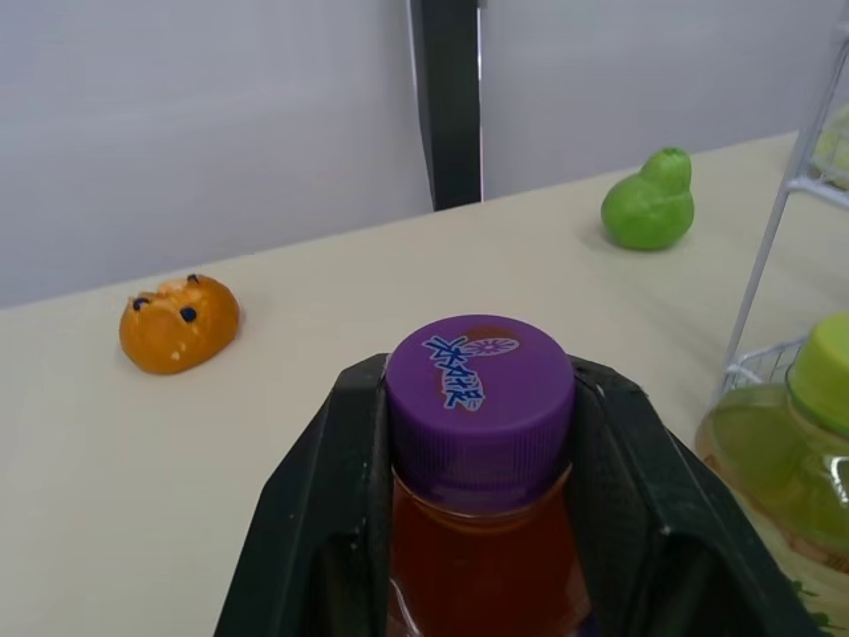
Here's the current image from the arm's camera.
Question: Does the green pear-shaped toy sit sideways between the purple cap at pixel 479,385 and the image's left edge?
a) no b) yes
Answer: a

Question: If you need the shorter item, which of the green pear-shaped toy or the purple cap at pixel 479,385 should you not choose?
a) the purple cap b) the green pear-shaped toy
Answer: b

Question: If a camera held a short fixed distance away must tile images to capture a whole object, which of the purple cap at pixel 479,385 or the green pear-shaped toy would need more tiles?
a) the green pear-shaped toy b) the purple cap
Answer: a

Question: Printed on a clear overhead transparency and flipped over, which side of the green pear-shaped toy would the purple cap at pixel 479,385 show up on, right or left?
a) left b) right
Answer: b

Question: Of the statements the purple cap at pixel 479,385 is nearer or the green pear-shaped toy is nearer, regarding closeness to the lens, which one holds?
a) the green pear-shaped toy is nearer b) the purple cap is nearer
Answer: b

